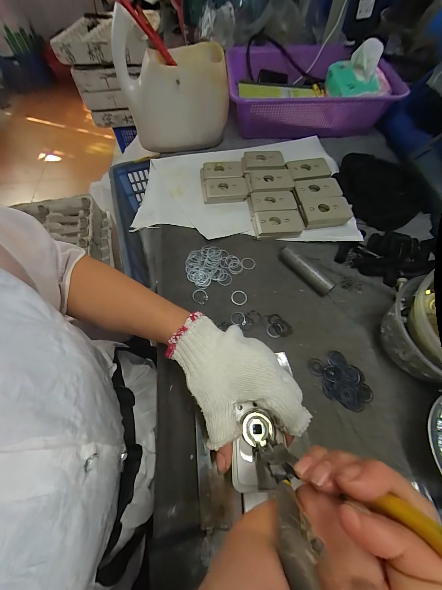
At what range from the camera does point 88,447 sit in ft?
0.581

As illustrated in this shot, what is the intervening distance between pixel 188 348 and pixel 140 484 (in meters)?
0.194

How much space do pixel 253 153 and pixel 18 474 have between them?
55.4cm

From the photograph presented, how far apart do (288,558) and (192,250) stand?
356mm

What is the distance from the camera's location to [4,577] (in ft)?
0.383

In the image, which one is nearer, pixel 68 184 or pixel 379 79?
pixel 379 79

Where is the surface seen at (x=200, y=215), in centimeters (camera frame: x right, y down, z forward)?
(-3.8, -14.4, 43.4)

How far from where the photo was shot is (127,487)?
0.266 m

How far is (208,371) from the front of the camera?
0.711ft

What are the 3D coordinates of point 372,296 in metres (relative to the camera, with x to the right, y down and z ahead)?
(0.228, 0.003, 0.366)

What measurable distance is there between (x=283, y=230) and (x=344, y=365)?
9.05 inches

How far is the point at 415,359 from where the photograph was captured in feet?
0.919

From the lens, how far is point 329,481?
0.133m

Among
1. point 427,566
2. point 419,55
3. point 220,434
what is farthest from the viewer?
point 419,55

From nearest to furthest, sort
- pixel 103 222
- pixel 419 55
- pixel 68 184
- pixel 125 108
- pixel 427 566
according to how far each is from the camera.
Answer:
pixel 427 566, pixel 419 55, pixel 103 222, pixel 125 108, pixel 68 184

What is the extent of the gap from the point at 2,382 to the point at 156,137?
0.514 metres

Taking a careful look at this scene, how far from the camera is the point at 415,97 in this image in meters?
0.474

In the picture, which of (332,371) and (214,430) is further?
(332,371)

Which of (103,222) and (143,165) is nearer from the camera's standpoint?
(143,165)

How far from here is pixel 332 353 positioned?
322 millimetres

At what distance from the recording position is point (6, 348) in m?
0.155

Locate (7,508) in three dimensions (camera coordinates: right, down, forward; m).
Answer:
(-0.122, 0.122, 0.129)

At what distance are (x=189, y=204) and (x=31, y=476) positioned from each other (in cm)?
42.4
